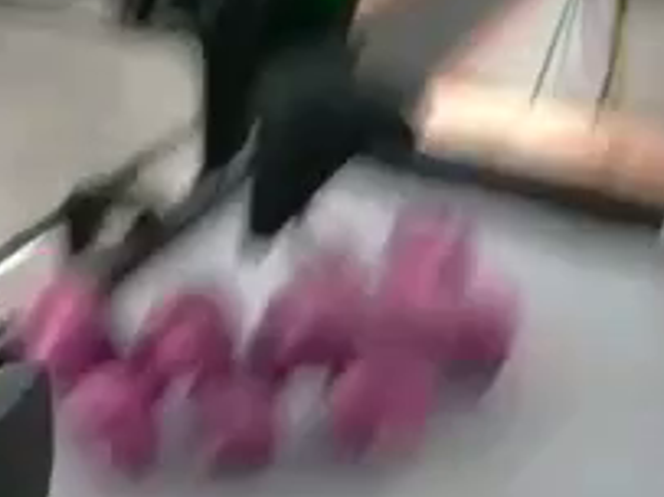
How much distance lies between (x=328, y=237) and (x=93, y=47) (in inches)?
110.07

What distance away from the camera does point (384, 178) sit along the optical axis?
0.741 metres

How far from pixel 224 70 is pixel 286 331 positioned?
4.75 inches

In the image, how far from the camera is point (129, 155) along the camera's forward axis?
2.638 m

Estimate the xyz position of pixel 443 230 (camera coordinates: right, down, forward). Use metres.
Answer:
(0.058, -0.010, 0.567)

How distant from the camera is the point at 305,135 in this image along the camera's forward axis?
0.384 meters

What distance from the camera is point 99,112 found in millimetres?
2861

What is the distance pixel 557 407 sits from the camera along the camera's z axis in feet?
1.750

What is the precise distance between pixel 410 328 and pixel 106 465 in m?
0.156

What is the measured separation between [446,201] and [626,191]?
0.386 feet

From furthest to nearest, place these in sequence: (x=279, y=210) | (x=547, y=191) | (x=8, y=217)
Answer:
(x=8, y=217) → (x=547, y=191) → (x=279, y=210)

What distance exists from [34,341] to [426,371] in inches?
7.33

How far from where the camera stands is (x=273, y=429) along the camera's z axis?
477 mm

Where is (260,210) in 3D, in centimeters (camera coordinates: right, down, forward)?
(-3.1, -1.6, 44.5)

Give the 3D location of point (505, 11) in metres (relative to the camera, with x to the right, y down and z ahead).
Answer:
(0.564, -0.782, 3.500)

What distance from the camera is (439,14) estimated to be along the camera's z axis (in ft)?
11.405

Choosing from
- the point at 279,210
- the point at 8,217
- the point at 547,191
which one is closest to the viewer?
the point at 279,210

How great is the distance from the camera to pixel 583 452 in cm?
50.5

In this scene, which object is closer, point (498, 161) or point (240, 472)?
point (240, 472)

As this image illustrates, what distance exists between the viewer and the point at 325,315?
0.482m

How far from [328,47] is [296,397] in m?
0.188

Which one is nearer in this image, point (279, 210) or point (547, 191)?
point (279, 210)
